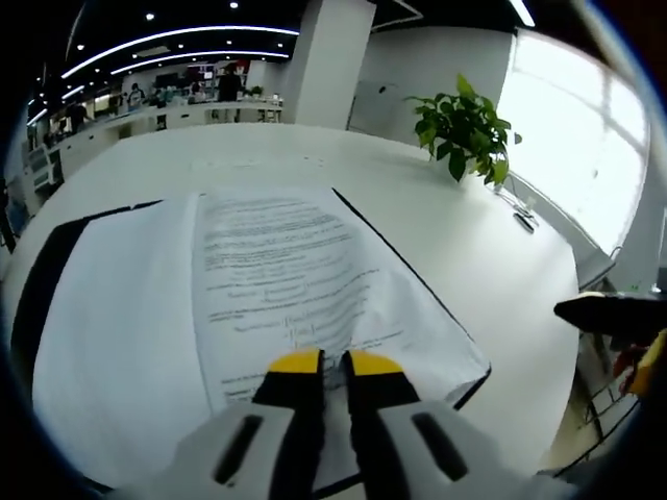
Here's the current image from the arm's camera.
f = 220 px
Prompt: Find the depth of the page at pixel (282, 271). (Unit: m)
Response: 0.16 m.

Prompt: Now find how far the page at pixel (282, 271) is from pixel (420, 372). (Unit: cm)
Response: About 12 cm.

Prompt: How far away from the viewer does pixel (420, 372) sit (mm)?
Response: It's about 117 mm away.

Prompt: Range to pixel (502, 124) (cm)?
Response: About 46 cm from the camera.

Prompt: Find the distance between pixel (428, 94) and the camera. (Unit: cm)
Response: Maybe 204 cm.

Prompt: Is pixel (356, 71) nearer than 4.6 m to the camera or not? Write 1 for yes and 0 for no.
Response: 1

